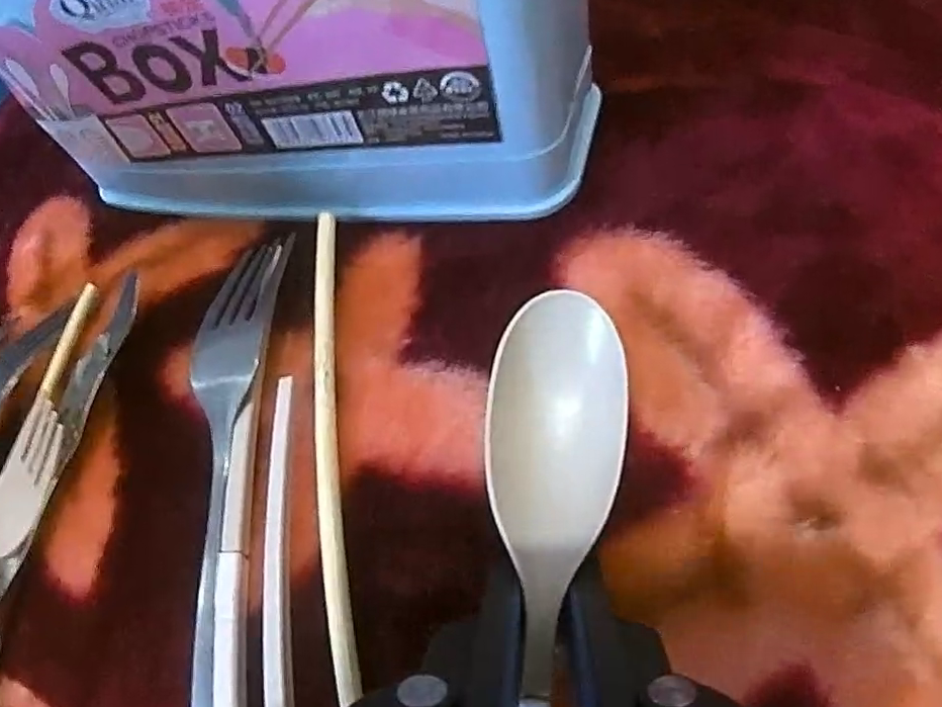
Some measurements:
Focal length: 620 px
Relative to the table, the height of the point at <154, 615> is 0 mm.
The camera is 125 mm above the table.
